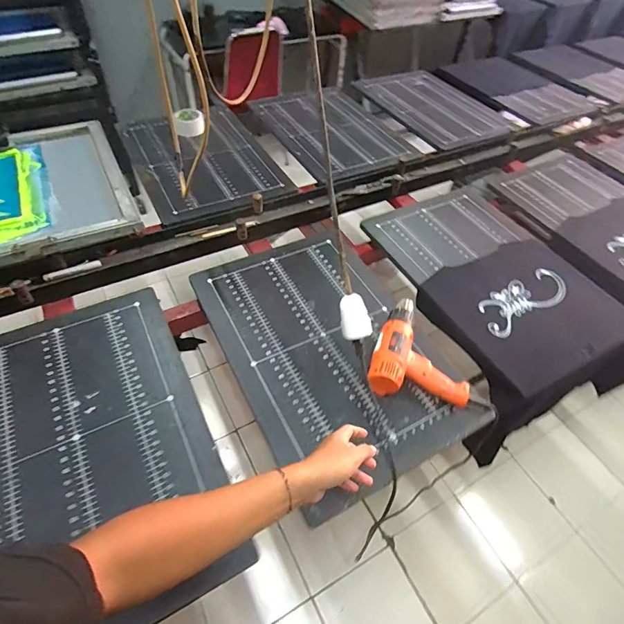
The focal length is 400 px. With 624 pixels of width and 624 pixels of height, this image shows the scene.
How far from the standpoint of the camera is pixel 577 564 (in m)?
1.433

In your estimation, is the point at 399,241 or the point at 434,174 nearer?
the point at 399,241

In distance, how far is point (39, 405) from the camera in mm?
732

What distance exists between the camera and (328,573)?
52.93 inches

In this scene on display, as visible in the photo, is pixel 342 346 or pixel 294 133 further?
pixel 294 133

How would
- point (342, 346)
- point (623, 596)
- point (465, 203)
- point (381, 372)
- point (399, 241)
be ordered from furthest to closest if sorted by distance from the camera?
point (623, 596) > point (465, 203) > point (399, 241) > point (342, 346) > point (381, 372)

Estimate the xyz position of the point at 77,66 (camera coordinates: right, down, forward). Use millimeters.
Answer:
(-1135, -1192, 1919)

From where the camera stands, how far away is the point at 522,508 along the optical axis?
1548 mm

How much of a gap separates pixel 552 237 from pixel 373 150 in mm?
662

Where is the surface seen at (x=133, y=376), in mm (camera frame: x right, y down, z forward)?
(-350, 127, 775)

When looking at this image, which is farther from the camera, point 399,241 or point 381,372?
point 399,241

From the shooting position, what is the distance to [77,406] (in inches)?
28.80

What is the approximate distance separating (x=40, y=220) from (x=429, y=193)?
108.6cm

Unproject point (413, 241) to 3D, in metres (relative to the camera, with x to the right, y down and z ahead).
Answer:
(0.273, -0.189, 1.067)

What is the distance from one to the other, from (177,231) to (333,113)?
0.799 meters

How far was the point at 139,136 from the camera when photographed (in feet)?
4.501

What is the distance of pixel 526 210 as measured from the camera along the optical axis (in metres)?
1.226

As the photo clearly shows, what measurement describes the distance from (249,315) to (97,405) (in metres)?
0.339

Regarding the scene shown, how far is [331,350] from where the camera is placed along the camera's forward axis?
830mm

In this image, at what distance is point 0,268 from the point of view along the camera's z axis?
879 mm

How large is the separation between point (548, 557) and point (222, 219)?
1677 mm

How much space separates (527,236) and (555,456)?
1091 millimetres

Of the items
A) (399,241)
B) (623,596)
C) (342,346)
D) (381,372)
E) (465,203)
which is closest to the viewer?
(381,372)
